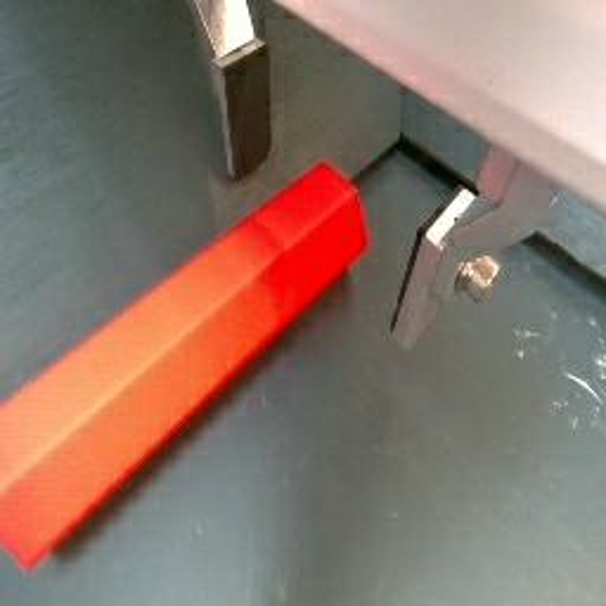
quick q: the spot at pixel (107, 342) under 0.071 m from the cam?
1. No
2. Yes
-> 1.
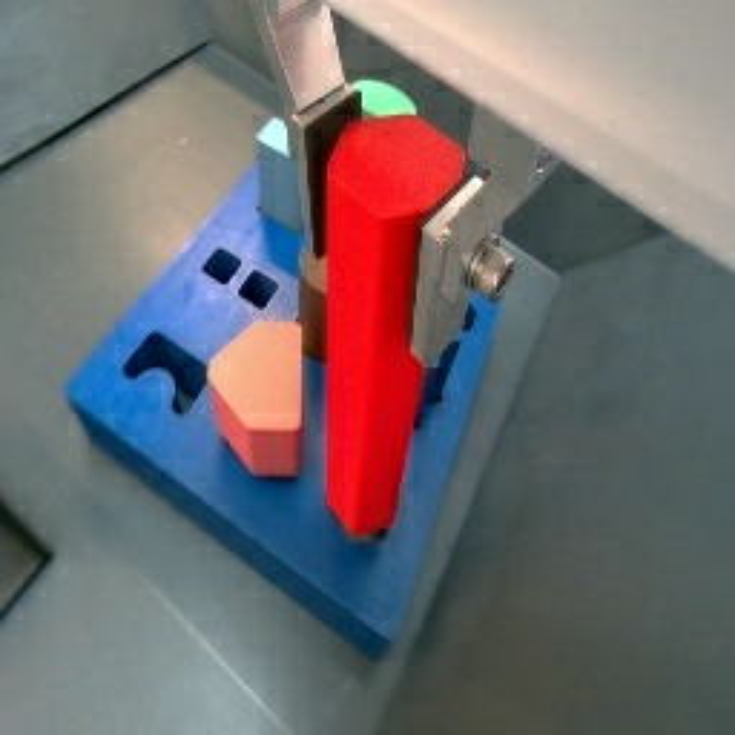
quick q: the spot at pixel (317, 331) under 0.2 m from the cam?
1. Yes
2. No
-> 2.
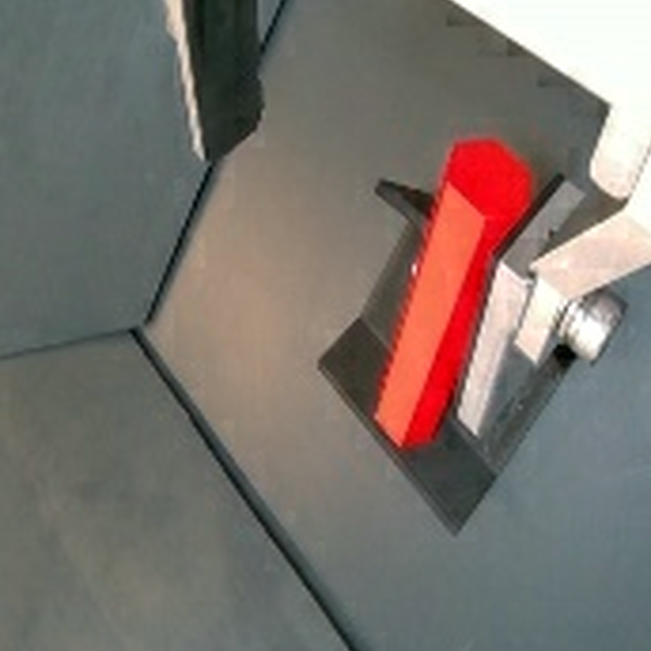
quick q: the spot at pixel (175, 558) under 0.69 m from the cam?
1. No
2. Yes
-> 2.
